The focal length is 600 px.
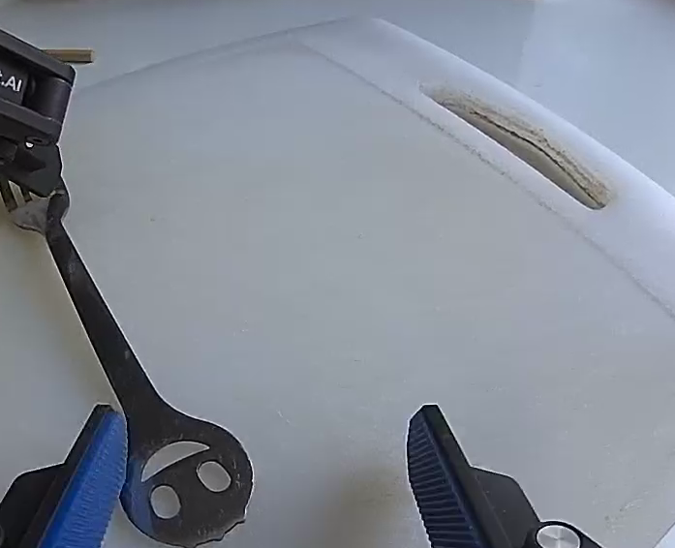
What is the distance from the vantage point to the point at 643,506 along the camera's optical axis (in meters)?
0.122

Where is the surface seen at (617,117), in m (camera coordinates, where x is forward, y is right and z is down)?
(0.270, 0.142, -0.078)

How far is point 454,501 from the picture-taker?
0.291 feet

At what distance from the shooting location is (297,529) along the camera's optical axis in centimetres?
11.8

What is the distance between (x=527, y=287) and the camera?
17.1 cm

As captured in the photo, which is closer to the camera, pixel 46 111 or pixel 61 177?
pixel 46 111

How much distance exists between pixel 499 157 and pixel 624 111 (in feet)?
0.366

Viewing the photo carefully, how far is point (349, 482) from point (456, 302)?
2.45 inches

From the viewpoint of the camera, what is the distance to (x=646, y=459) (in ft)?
0.431

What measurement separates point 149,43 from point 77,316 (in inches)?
8.73

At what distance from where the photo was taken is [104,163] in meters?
0.208

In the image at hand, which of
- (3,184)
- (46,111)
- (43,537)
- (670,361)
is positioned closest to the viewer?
(43,537)

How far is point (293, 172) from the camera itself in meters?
0.205

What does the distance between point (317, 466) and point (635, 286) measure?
117 mm

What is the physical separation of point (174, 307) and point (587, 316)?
118 millimetres

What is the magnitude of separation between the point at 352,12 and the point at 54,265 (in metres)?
0.264

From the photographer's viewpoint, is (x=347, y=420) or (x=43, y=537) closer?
(x=43, y=537)

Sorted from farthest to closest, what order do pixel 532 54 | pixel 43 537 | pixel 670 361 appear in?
pixel 532 54
pixel 670 361
pixel 43 537

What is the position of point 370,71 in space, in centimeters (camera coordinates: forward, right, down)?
(26.6, 1.7, -9.4)

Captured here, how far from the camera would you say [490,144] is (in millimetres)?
226

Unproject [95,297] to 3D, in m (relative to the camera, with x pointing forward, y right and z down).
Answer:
(0.157, -0.068, 0.007)

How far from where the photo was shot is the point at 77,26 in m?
0.343

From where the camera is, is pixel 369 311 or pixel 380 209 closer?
pixel 369 311
